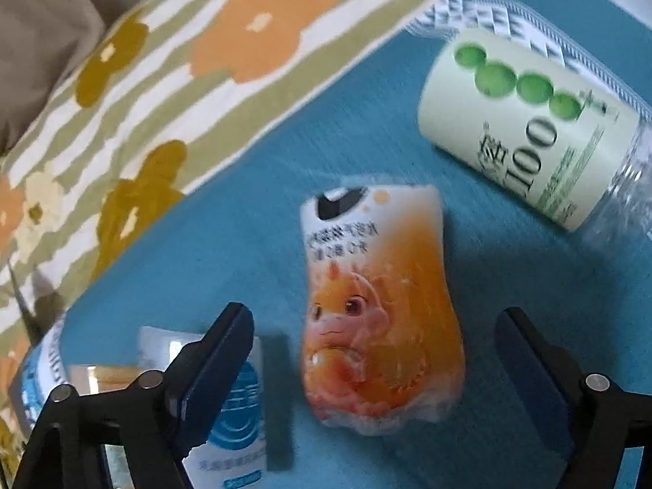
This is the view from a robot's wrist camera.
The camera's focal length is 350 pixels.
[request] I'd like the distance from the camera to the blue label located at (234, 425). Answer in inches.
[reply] 4.4
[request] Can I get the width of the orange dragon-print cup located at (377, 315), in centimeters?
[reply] 5.0
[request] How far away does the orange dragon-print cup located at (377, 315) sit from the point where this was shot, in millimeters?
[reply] 103
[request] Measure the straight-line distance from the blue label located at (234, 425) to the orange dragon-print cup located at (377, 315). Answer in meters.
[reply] 0.075
